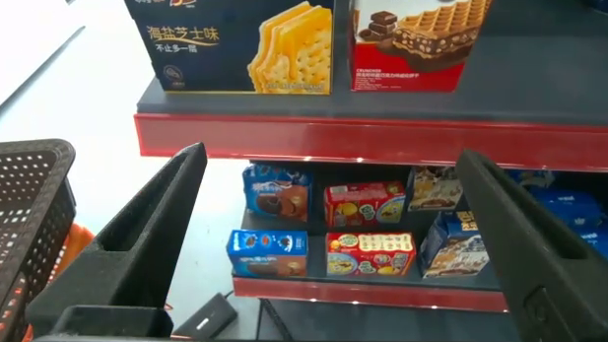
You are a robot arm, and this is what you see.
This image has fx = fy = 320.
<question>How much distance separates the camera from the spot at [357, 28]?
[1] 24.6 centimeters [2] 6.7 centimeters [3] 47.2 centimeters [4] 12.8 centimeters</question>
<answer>[1]</answer>
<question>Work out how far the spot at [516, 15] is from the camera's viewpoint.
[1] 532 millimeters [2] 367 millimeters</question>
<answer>[2]</answer>
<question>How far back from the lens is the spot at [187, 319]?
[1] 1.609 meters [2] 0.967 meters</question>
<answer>[2]</answer>
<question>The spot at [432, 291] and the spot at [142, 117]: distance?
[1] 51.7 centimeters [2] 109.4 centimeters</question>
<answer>[1]</answer>
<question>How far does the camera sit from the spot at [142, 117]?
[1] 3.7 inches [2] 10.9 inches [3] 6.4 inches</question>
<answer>[2]</answer>
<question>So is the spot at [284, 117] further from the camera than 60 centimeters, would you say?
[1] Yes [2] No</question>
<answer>[2]</answer>
